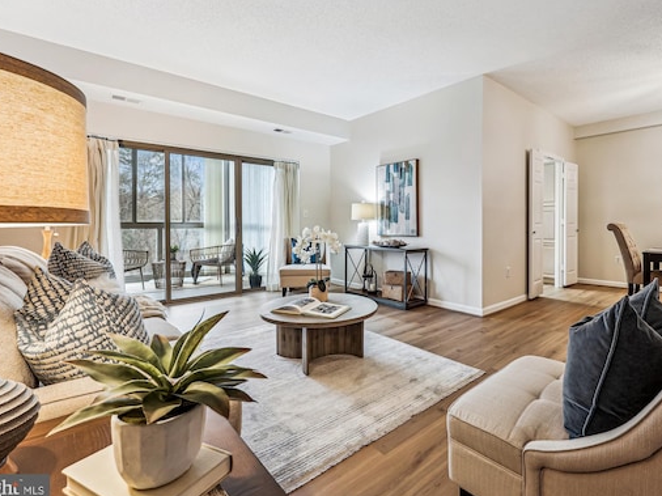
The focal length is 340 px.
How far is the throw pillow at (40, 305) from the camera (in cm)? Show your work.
Opposite edges: (52, 274), (21, 343)
Real size ≈ 25.0 cm
Size in pixels = √((52 - 21)² + (343 - 274)²) = 76 px
Depth = focal length · real size / size in pixels = 340 · 25.0 / 76 = 111.8 cm
